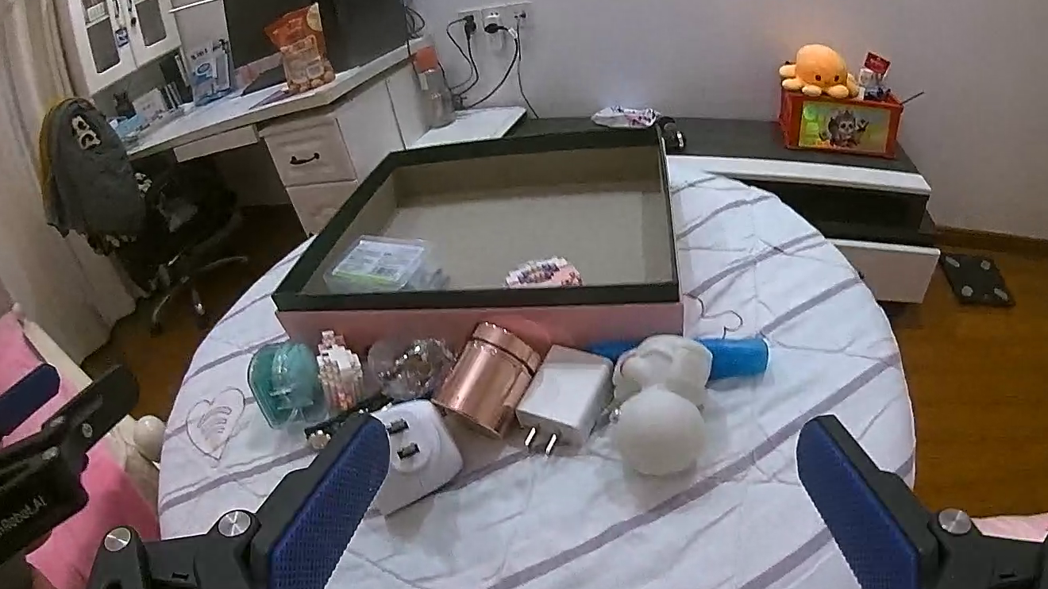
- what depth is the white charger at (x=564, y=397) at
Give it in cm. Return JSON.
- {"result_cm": 26.0}
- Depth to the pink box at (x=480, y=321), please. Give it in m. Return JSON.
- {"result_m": 0.290}
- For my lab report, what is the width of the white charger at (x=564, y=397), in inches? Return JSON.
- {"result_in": 1.7}
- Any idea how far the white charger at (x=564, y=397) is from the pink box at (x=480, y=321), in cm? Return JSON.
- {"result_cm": 7.1}
